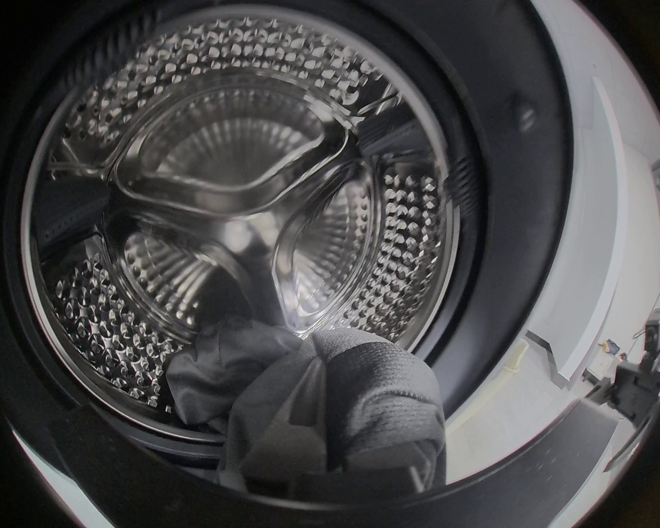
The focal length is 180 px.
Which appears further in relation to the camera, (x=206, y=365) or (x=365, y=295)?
(x=365, y=295)

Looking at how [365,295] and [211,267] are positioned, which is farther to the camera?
[365,295]

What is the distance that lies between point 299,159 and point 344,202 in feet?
0.380

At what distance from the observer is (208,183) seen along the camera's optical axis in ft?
0.696

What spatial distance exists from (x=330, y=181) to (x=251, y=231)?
0.152 metres

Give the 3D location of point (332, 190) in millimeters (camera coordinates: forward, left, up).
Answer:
(299, -7, 127)

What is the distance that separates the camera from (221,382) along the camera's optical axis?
0.129 meters

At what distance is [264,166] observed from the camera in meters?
0.233

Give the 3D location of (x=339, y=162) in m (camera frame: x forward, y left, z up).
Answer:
(0.283, -0.018, 0.174)

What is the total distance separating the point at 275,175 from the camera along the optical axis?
241 mm

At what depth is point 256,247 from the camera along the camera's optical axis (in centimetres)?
26.2

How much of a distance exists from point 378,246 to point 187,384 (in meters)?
0.354

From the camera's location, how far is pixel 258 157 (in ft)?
0.745

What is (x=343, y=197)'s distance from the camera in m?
0.320

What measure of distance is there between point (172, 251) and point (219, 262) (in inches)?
3.17

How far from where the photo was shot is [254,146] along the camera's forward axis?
0.724 feet

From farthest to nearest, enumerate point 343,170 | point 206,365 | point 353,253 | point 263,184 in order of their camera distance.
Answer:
1. point 353,253
2. point 343,170
3. point 263,184
4. point 206,365

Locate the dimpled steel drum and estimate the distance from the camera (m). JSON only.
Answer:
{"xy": [234, 158], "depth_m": 0.217}
